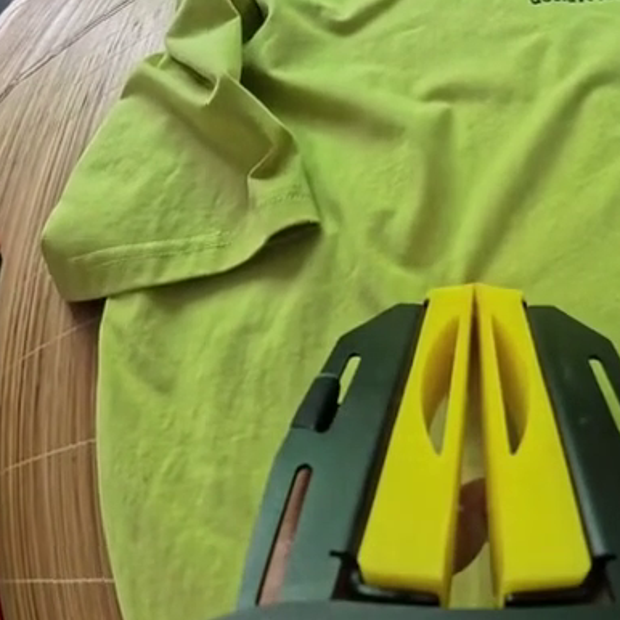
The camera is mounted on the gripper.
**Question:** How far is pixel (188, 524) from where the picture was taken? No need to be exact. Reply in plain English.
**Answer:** Approximately 19 centimeters.

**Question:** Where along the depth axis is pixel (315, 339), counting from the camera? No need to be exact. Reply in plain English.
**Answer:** 20 centimeters, roughly.

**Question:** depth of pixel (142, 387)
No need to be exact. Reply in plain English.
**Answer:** The camera is 23 centimeters from pixel (142, 387).

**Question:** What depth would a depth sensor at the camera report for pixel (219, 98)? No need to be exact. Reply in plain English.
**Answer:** The depth is 24 centimeters.

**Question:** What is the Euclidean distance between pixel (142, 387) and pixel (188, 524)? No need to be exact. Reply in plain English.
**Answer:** The distance is about 7 centimeters.

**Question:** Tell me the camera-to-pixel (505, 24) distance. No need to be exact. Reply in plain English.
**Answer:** 22 centimeters, roughly.

